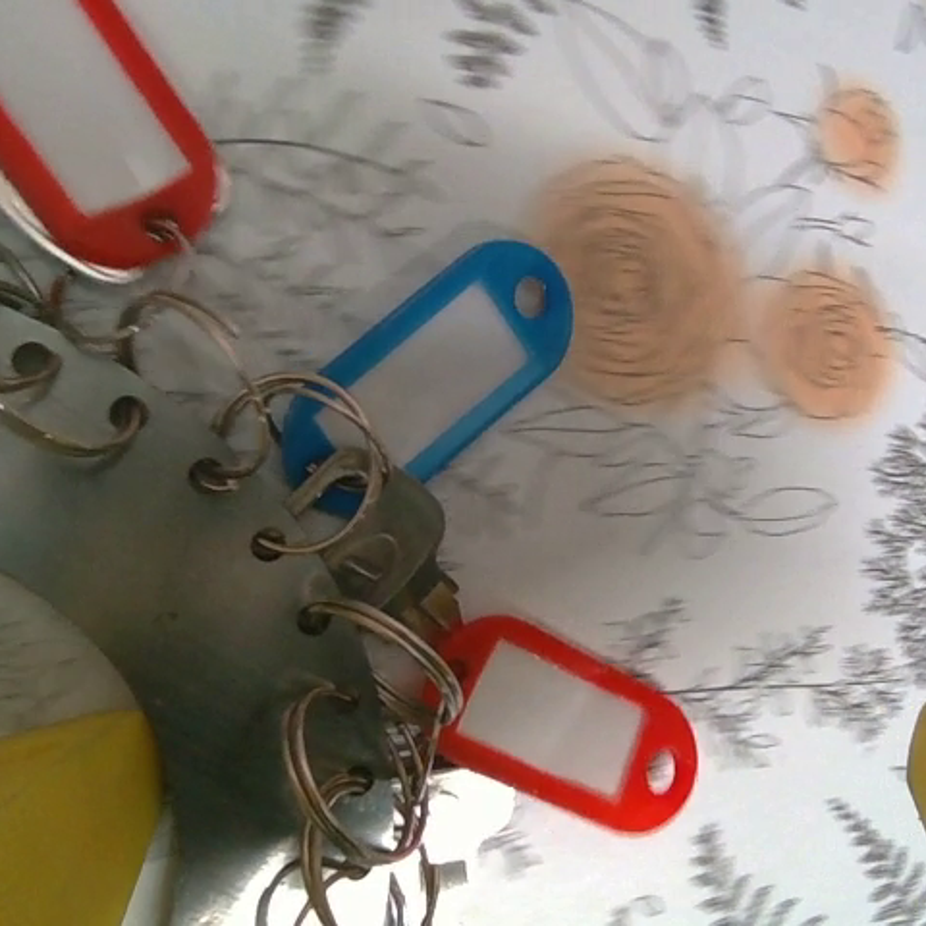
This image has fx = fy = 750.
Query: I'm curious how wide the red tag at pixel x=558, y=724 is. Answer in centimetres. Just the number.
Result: 2.3
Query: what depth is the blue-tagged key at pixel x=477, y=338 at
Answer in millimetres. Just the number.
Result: 111
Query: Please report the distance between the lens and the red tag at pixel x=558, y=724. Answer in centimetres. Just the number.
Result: 11.6
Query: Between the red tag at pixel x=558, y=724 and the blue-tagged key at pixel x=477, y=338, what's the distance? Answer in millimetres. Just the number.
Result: 60
